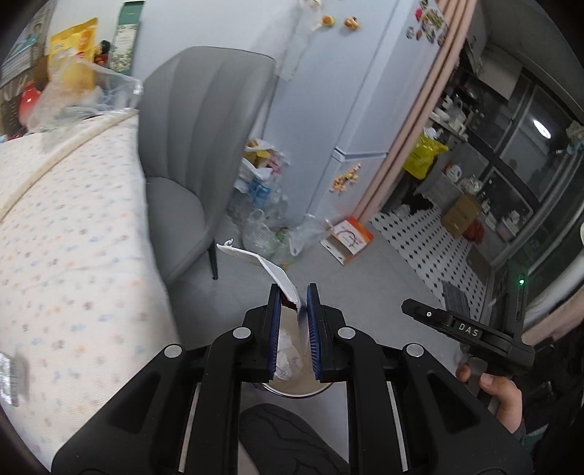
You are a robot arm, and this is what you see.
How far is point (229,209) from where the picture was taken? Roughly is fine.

48 in from the camera.

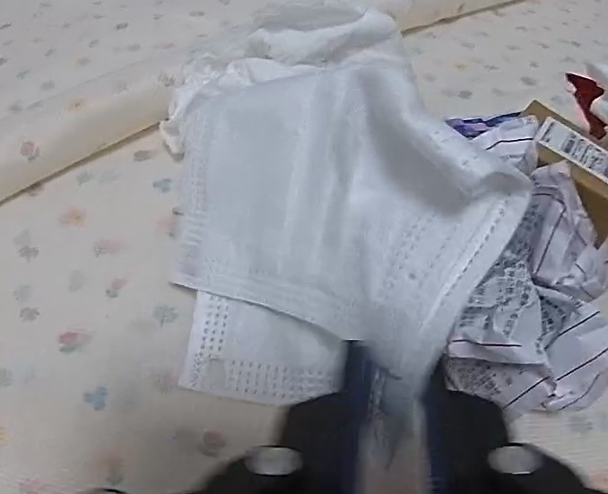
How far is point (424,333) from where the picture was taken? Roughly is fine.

4 in from the camera.

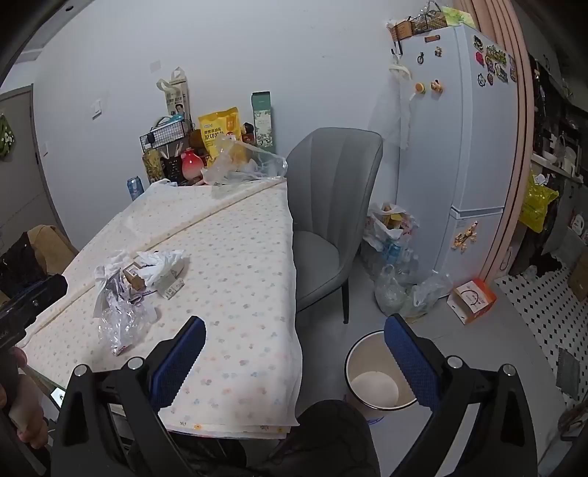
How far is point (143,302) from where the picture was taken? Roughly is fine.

12 in from the camera.

